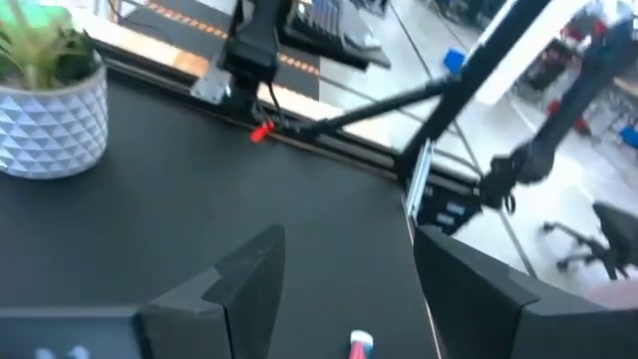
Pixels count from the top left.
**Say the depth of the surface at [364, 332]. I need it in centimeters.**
41.5 centimetres

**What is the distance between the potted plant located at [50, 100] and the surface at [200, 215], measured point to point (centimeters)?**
20.3 centimetres

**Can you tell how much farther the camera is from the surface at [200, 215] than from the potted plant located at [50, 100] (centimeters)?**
11.9 centimetres

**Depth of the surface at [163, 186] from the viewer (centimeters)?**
44.1 centimetres

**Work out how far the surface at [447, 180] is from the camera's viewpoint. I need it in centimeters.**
73.9 centimetres

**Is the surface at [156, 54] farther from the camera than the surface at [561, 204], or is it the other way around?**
the surface at [561, 204]

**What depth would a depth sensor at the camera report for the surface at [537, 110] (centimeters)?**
459.7 centimetres

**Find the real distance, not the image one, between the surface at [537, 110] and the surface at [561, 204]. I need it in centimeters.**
226.7 centimetres

